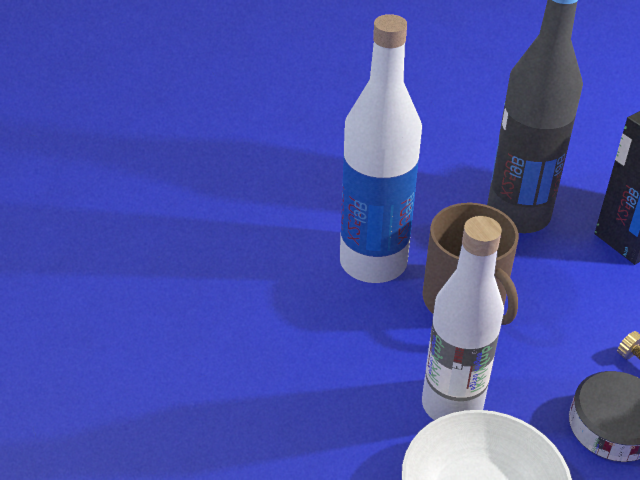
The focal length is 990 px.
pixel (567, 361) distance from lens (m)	1.00
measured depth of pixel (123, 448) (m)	0.92
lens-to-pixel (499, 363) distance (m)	1.00
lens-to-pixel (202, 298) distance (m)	1.06
